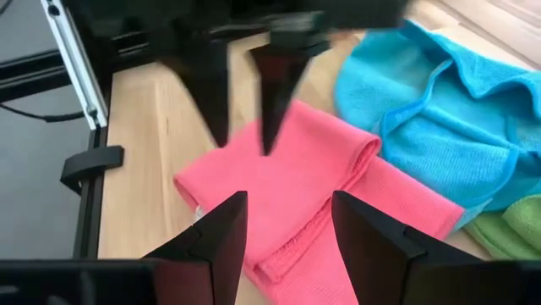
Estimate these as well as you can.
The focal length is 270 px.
<question>what is distance of the pink towel located at <287, 183> to the camera
[centimeters]</question>
<answer>22.0 cm</answer>
<question>So how far away from us is pixel <388, 80> in this picture in centimeters?</question>
<answer>28.3 cm</answer>
<question>how far away is pixel <368, 97> from the camera in this shot
[centimeters]</question>
<answer>27.3 cm</answer>
<question>Which has more distance from the camera: the blue towel located at <439, 93> or pixel <264, 221>?</question>
<answer>the blue towel located at <439, 93></answer>
<question>How far from the camera would you say pixel <489, 106> is in centimeters?</question>
<answer>26.5 cm</answer>
<question>Need depth of pixel <351, 69> from the camera. [centimeters]</question>
<answer>30.6 cm</answer>
